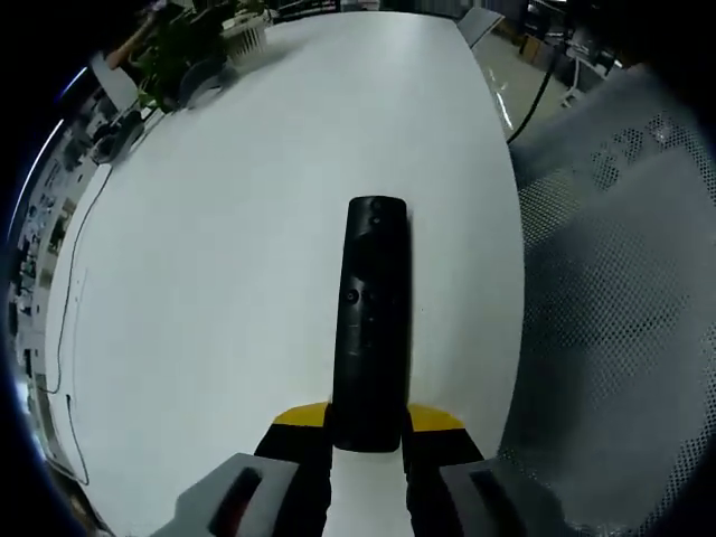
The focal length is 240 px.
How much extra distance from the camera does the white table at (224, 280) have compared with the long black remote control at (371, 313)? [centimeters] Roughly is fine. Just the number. 3
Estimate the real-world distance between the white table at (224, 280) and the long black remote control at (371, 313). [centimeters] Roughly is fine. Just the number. 11
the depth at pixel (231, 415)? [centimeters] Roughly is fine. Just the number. 12
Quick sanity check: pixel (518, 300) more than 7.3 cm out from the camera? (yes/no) Yes
